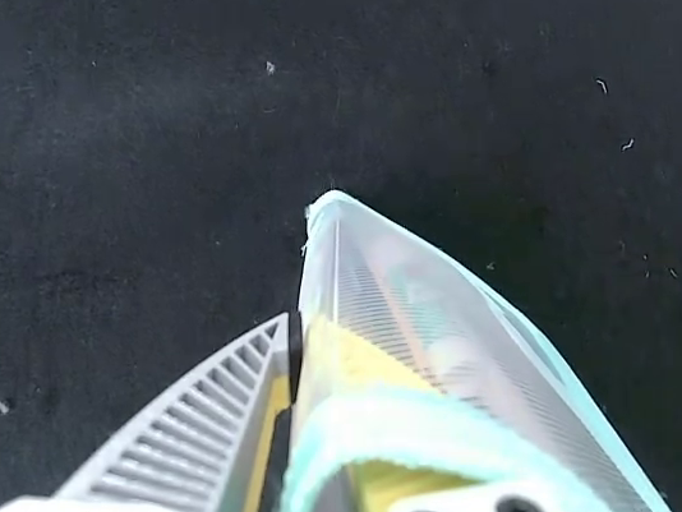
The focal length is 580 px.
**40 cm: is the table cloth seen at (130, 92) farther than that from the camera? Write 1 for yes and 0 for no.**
0

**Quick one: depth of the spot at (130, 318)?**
19.5 cm

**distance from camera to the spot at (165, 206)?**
19.1 cm

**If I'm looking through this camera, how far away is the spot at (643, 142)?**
20.6 cm

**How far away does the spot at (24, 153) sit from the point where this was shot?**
18.3 cm

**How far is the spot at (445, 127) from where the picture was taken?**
19.7 cm

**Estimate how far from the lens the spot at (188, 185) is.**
19.1 cm

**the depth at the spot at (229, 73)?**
18.7 cm

